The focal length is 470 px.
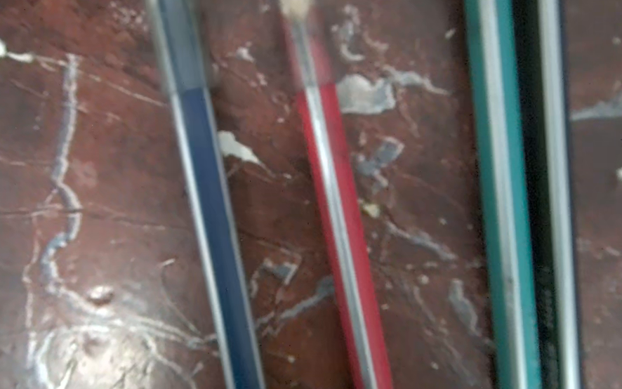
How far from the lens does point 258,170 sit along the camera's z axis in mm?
91

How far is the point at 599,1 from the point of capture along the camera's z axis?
0.091 metres

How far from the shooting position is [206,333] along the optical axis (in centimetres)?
9.4

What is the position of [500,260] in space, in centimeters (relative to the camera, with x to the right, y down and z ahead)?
(3.4, 1.1, 9.1)

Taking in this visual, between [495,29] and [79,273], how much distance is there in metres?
0.088

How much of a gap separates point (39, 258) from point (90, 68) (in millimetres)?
37

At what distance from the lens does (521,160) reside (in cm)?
8.9

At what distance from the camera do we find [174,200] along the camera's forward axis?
0.090 metres

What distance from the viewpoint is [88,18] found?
8.5 cm

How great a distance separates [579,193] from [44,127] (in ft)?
0.340

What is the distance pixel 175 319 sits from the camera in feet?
0.307

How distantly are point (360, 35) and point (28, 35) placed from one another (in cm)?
6.3

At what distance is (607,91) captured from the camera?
0.308 ft

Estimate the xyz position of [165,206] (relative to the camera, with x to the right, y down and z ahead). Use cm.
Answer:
(-2.9, 0.2, 9.0)

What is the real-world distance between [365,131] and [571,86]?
39 mm

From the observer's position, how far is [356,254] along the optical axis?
90 mm

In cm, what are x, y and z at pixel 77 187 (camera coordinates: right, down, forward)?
(-4.6, -0.1, 8.9)
